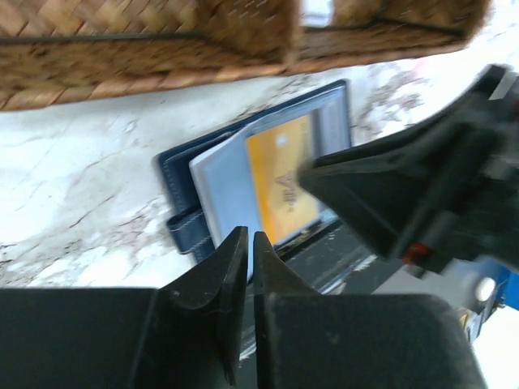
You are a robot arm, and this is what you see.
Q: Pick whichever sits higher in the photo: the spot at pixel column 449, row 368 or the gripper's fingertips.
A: The gripper's fingertips.
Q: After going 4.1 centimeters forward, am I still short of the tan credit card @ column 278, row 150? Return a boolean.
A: True
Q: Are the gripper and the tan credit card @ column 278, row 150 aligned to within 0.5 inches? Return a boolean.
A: False
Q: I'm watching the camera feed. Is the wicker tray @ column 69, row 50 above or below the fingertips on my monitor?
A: Above.
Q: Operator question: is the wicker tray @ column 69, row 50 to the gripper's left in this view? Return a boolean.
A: True
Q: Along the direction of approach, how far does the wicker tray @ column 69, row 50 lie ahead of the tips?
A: 4.3 centimeters.
